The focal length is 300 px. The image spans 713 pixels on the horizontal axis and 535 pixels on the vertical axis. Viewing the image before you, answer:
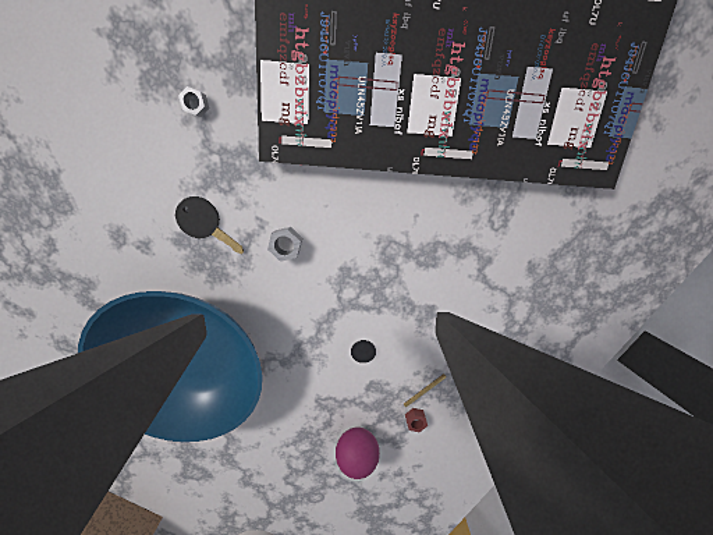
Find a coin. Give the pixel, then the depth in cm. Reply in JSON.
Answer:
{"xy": [364, 351], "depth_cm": 23.1}

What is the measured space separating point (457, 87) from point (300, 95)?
8.7 centimetres

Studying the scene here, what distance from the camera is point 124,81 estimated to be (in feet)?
0.568

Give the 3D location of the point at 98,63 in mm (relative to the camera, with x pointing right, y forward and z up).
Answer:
(-146, 170, 115)

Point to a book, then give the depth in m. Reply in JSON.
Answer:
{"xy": [457, 85], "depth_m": 0.165}

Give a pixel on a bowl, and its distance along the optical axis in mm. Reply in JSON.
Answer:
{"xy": [208, 379], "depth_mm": 234}

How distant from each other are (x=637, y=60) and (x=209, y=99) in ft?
0.783

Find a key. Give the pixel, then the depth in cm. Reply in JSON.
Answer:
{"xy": [202, 222], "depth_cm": 19.7}

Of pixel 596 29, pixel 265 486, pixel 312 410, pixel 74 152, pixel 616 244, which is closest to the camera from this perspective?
pixel 596 29

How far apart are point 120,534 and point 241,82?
14.67 inches

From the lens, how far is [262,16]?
154mm

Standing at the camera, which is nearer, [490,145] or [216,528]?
[490,145]

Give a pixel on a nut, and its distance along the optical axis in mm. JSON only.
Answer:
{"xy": [279, 250], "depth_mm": 202}

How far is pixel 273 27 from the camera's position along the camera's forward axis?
15.6 centimetres

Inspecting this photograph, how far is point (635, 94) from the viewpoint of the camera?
168 millimetres

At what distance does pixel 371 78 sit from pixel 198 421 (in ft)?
0.846

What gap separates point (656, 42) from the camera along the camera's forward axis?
16.1 centimetres

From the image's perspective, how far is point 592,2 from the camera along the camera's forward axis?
0.507 ft

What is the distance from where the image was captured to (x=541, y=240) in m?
0.207

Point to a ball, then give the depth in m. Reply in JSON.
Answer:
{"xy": [357, 453], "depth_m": 0.226}

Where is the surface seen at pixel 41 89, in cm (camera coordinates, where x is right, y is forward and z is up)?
(-18.2, 17.4, 10.2)

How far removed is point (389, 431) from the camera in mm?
259

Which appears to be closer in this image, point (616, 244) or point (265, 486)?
point (616, 244)
